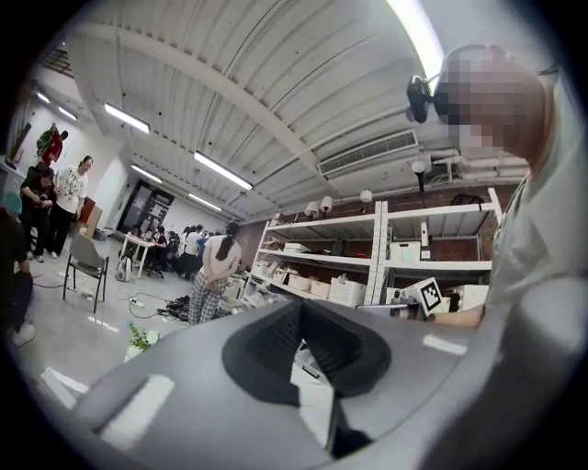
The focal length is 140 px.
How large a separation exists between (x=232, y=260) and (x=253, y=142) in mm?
1871

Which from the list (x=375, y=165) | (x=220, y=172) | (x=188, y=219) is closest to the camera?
(x=375, y=165)

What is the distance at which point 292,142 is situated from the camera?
169.7cm

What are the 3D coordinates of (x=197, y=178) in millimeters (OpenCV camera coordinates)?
(-2948, -1668, 3465)

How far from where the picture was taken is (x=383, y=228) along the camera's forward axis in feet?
3.622

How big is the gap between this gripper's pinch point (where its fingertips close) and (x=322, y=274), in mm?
2102

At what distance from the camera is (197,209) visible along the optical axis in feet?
16.199

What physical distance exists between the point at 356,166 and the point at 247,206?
384.1 centimetres

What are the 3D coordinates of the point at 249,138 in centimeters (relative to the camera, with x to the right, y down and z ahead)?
(-74.6, -154.8, 190.6)

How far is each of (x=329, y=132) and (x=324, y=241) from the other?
165.2 centimetres

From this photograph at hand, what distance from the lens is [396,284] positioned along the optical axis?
4.374 ft

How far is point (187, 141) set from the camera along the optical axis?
82.13 inches

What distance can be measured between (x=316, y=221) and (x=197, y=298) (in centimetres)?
172.4

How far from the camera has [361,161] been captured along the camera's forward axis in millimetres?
1471

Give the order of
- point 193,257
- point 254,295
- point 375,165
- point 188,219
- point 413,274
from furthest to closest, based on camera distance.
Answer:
point 188,219 → point 193,257 → point 254,295 → point 375,165 → point 413,274

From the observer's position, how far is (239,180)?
244.2 cm

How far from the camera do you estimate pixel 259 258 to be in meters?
2.542

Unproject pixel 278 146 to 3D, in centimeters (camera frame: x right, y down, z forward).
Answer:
(-27.0, -139.2, 196.9)

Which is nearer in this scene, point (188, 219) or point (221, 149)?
point (221, 149)

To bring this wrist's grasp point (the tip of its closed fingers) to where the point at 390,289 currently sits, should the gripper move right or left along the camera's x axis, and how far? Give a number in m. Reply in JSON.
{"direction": "right", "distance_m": 0.708}

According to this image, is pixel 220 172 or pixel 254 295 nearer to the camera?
pixel 254 295

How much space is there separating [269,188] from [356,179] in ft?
6.949

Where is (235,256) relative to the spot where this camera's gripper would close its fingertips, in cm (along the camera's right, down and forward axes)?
(-73.2, 21.6, 146.8)

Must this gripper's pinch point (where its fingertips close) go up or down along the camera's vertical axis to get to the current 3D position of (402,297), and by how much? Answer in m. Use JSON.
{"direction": "down", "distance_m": 0.085}

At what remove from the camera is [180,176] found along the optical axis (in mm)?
3518

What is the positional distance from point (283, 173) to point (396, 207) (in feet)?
6.791
